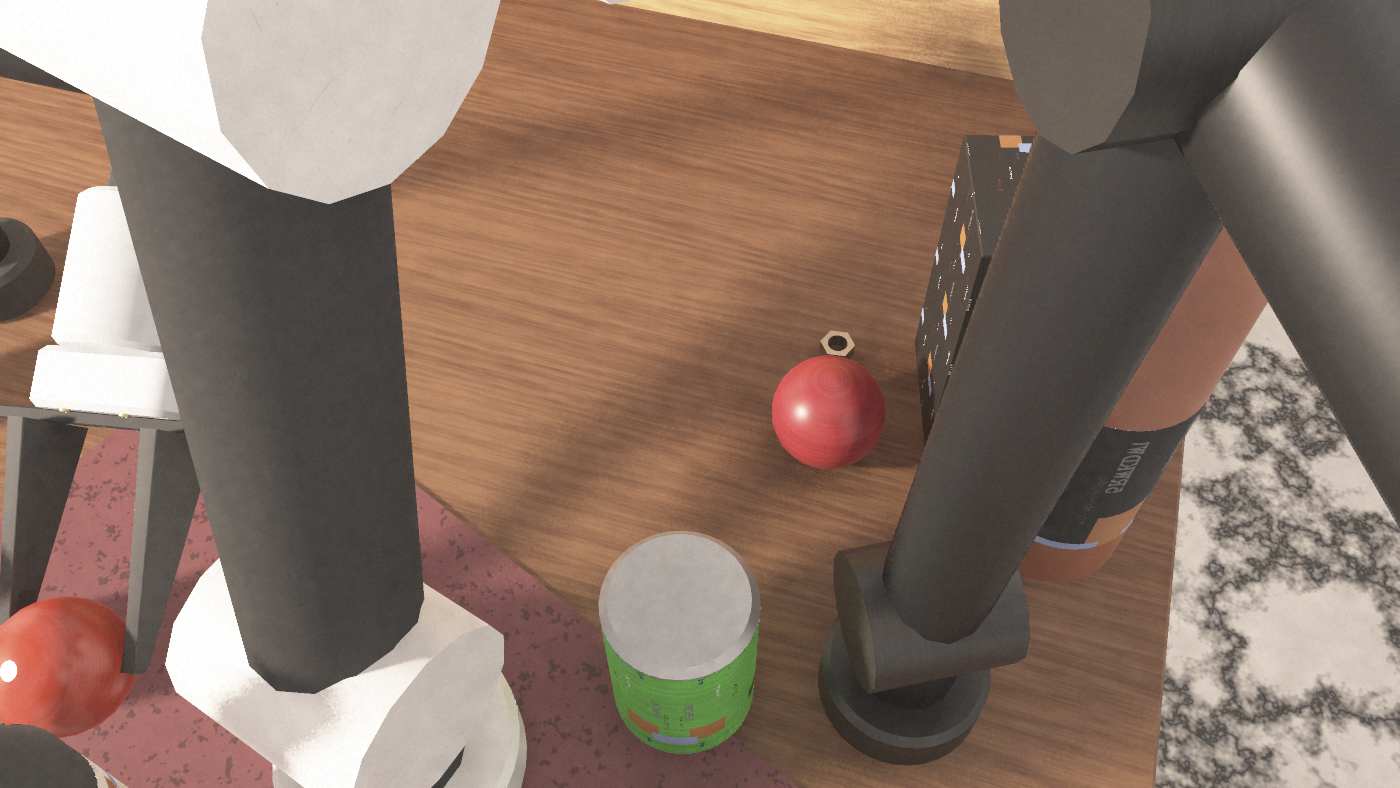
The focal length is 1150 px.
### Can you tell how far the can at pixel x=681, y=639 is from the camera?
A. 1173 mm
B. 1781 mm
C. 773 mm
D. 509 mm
D

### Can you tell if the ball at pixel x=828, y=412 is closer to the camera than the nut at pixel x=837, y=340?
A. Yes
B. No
A

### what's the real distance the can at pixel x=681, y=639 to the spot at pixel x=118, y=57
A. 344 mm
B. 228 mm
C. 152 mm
A

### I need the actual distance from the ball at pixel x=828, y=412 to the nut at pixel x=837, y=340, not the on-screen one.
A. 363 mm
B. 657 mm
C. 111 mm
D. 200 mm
C

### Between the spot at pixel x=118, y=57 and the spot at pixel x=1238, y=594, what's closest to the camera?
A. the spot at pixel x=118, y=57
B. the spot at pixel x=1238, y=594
A

